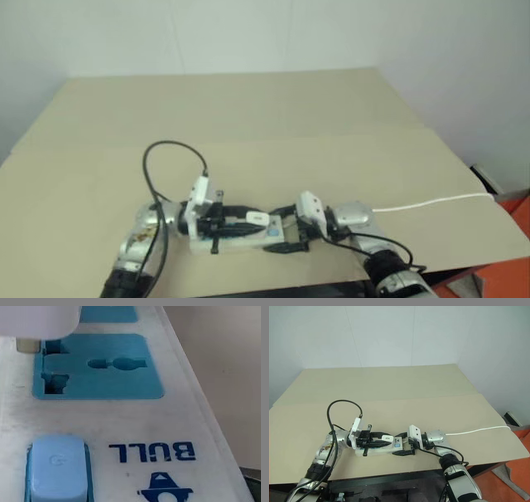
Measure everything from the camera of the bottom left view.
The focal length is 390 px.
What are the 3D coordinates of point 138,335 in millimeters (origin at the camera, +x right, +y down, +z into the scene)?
(2, -20, 121)

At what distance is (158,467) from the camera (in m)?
0.08

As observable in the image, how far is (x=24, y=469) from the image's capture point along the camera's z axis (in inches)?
2.80

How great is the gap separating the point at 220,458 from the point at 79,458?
0.03 metres

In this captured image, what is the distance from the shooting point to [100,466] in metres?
0.07

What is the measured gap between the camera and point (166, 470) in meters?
0.07

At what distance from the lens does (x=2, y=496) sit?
66 mm

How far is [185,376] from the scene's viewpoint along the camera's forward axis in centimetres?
10.5

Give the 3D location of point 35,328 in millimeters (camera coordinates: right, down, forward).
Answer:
(-19, -15, 79)

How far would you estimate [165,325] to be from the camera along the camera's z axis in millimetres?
129

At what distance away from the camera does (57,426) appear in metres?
0.08

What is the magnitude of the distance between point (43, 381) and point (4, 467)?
0.098 feet

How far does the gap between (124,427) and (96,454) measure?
0.01 m

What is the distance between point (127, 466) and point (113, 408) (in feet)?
0.06

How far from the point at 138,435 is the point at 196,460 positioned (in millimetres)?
13

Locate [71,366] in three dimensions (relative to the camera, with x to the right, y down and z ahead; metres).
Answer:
(-0.015, -0.010, 0.102)

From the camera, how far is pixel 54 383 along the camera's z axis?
97 millimetres
